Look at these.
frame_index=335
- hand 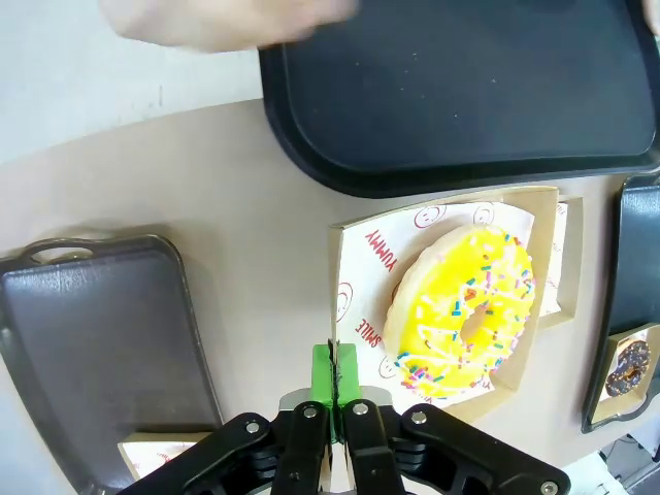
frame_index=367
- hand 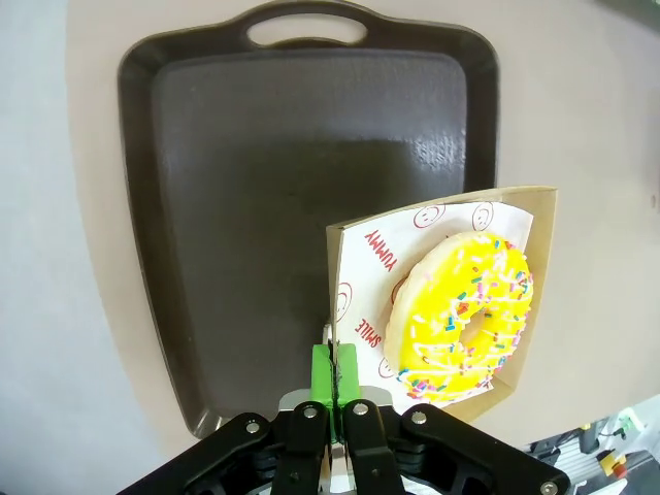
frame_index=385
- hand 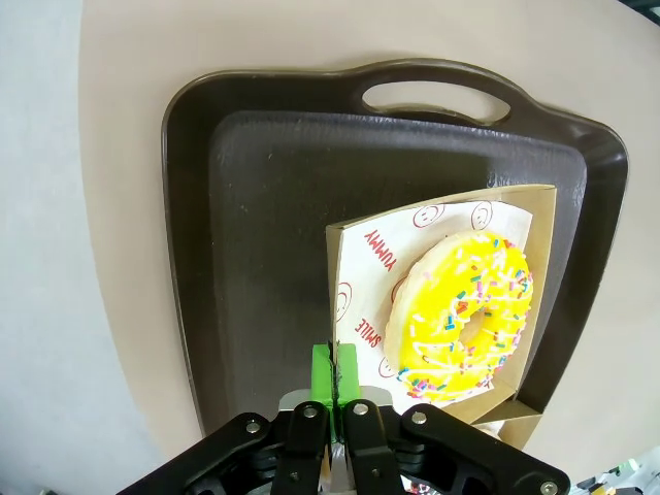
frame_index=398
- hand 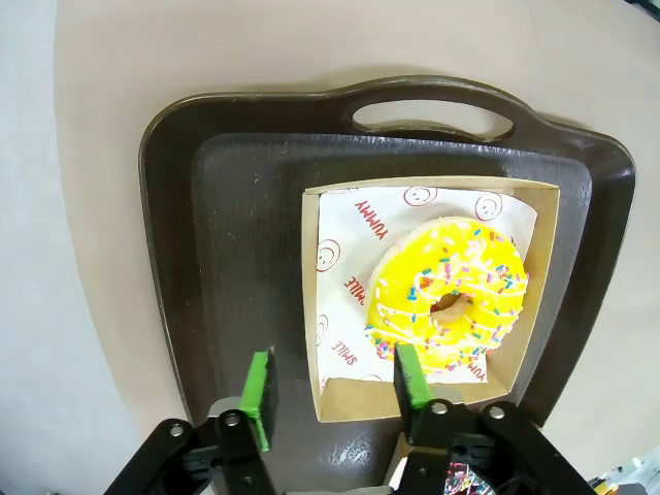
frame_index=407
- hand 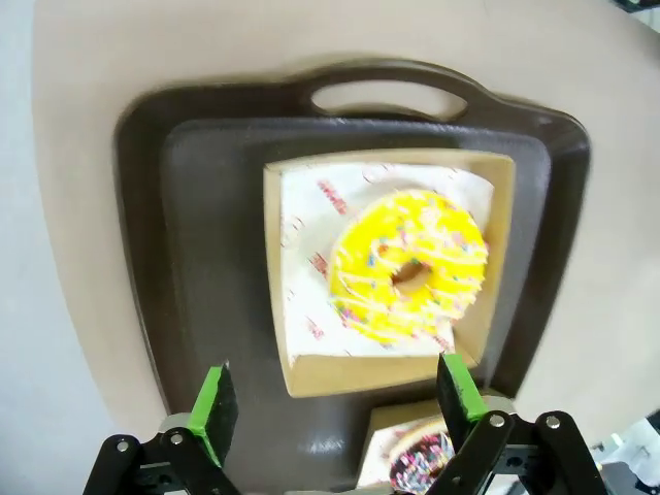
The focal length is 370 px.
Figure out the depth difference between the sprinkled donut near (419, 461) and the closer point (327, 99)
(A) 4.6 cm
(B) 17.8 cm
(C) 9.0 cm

C

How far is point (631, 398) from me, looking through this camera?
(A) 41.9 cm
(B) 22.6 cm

A

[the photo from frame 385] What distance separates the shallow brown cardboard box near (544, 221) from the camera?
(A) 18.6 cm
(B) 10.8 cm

A

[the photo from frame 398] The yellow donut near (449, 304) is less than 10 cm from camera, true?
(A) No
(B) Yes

A

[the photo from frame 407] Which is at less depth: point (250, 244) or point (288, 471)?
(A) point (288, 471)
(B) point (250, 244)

B

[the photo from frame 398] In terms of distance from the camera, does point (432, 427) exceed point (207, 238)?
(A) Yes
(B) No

B

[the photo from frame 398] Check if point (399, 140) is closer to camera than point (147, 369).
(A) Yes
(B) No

A

